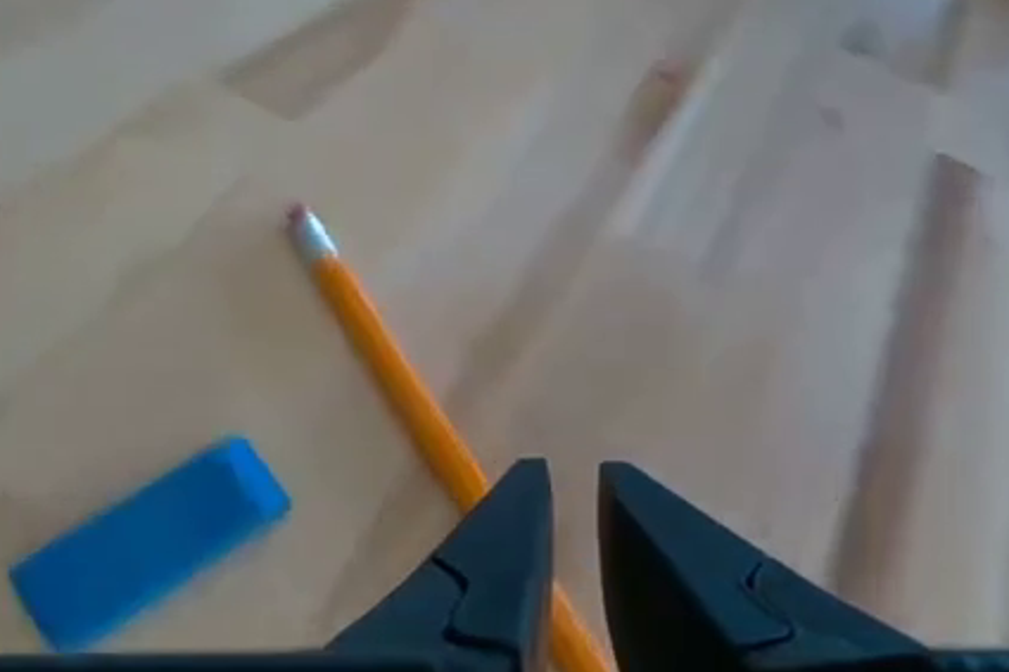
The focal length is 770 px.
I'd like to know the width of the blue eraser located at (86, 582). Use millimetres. 20 mm.
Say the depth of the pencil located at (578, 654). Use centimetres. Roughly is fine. 15 cm.
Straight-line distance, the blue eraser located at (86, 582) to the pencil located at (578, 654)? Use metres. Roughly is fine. 0.09 m.
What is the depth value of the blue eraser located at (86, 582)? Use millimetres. 141 mm.
